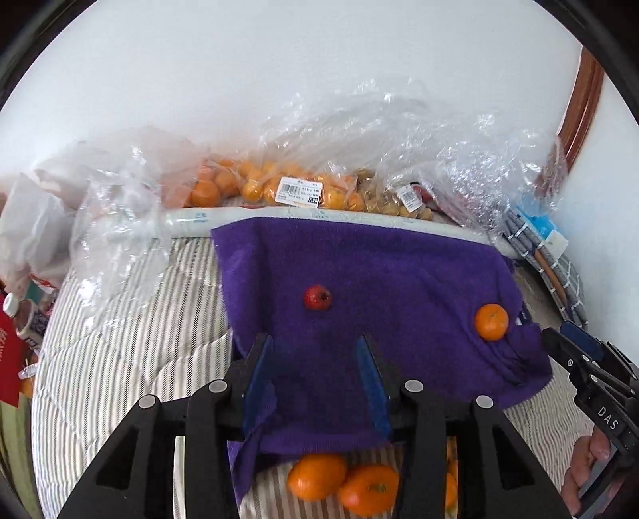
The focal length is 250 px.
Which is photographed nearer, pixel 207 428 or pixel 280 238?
pixel 207 428

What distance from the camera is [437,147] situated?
30.0 centimetres

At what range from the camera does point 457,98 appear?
0.275 meters

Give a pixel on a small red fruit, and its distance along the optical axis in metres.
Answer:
[318,298], 0.207 metres

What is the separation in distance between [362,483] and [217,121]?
1.408 feet

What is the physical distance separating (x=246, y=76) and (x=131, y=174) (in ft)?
0.718

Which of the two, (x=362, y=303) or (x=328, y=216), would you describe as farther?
(x=328, y=216)

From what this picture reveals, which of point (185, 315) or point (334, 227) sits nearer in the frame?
point (185, 315)

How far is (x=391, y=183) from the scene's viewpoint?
309 millimetres

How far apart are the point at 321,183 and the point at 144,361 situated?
0.923 feet

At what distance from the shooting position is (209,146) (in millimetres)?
306

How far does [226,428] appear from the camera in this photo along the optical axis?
63 mm

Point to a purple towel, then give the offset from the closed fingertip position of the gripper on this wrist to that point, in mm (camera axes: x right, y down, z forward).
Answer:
[380, 272], offset (69, -40, 127)

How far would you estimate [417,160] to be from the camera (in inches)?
12.12

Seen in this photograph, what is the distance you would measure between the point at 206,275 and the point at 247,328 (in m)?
0.096

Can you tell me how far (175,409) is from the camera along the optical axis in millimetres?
66

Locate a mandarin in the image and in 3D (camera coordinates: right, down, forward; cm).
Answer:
(491, 321), at (18.4, 4.7, 20.6)

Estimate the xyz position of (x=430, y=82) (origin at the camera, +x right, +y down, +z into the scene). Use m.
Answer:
(0.181, -0.306, 0.262)

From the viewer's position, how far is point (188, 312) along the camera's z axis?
203mm

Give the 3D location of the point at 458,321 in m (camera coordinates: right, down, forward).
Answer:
(0.153, 0.047, 0.229)
